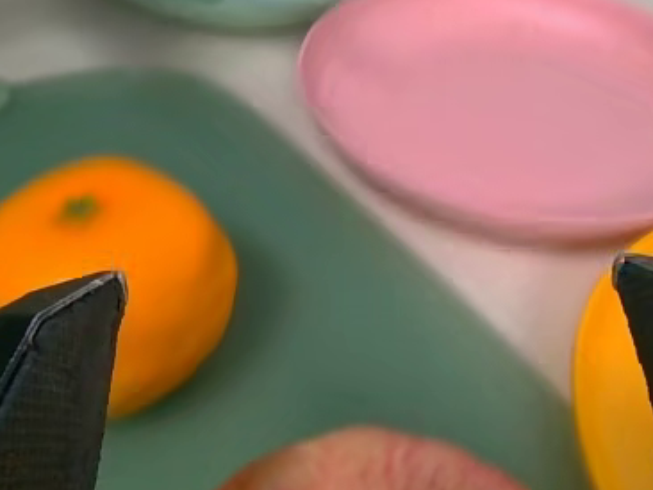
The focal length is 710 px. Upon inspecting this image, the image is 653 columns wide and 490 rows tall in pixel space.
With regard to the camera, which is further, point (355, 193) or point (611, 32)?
point (611, 32)

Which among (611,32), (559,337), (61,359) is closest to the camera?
(61,359)

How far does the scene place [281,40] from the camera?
0.370 metres

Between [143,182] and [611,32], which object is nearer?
[143,182]

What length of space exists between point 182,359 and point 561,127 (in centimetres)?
21.5

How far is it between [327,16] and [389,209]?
12.8 cm

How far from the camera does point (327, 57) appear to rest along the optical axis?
1.136 ft

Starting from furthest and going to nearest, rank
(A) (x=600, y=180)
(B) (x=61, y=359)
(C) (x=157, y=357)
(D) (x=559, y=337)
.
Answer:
(A) (x=600, y=180) > (D) (x=559, y=337) > (C) (x=157, y=357) > (B) (x=61, y=359)

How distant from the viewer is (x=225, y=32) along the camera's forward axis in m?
0.373

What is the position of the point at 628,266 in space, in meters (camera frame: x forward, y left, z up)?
(0.098, -0.042, -0.003)

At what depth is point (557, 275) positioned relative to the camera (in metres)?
0.256

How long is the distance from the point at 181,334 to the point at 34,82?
0.205 m

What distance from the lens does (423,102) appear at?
0.331m

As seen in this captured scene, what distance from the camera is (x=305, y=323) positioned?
234 millimetres

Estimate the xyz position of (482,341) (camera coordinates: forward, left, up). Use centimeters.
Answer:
(23.3, -5.1, -3.2)

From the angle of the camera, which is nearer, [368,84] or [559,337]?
[559,337]

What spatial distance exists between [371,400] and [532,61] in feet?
0.735

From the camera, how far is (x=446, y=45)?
370 millimetres

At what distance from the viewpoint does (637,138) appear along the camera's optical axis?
311mm

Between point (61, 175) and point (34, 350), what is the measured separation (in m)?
0.134

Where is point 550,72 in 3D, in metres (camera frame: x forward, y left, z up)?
(0.356, -0.112, 0.087)

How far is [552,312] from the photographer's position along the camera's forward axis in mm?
244

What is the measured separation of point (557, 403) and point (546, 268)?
0.058 meters
